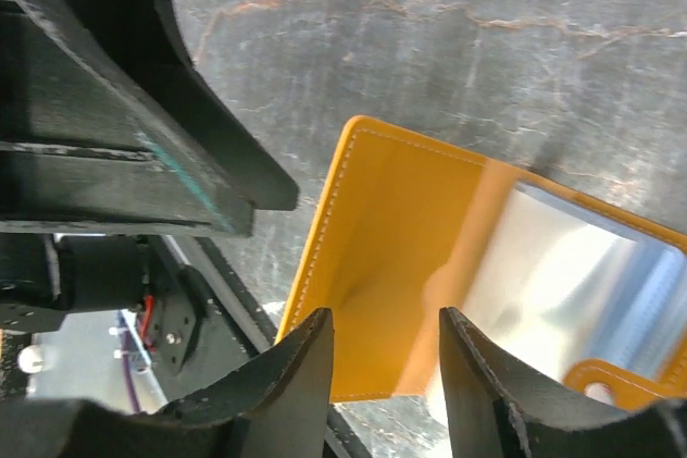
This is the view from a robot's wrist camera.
**Question:** With respect to the gripper, is the credit cards at pixel (595,288) located on the left or on the right?
**Answer:** Right.

**Question:** By how much should the gripper move forward to bring its tips level with the credit cards at pixel (595,288) in cm? Roughly is fine. Write numbers in words.
**Answer:** One centimetre.

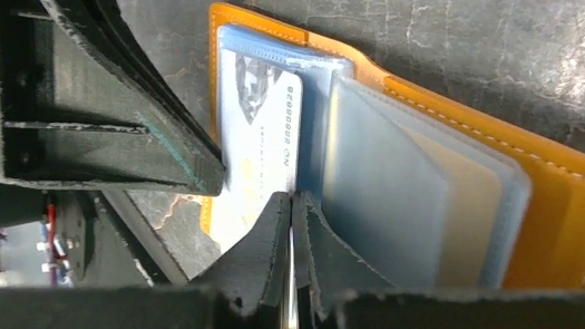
**Question:** With respect to the gripper, is the pale grey-beige printed credit card at pixel (261,138) located on the left or on the right?
**Answer:** Left.

**Question:** By how much should the gripper move forward to bring its tips level with the pale grey-beige printed credit card at pixel (261,138) in cm? Roughly is fine. Write numbers in words.
**Answer:** Two centimetres.

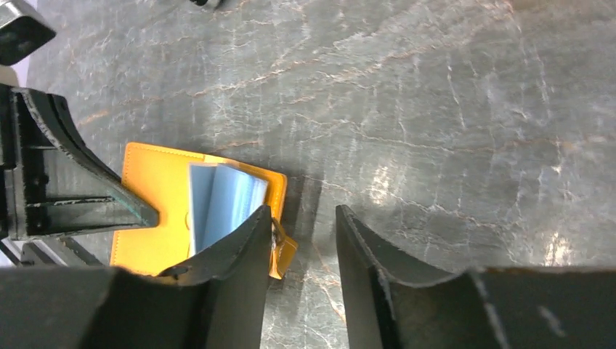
**Question:** With respect to the gripper, is the light blue card at pixel (227,203) located on the left or on the right?
**Answer:** Left.

**Question:** By how much should the gripper move forward to bring its tips level with the light blue card at pixel (227,203) in cm? Roughly is fine. Write numbers in words.
**Answer:** Three centimetres.

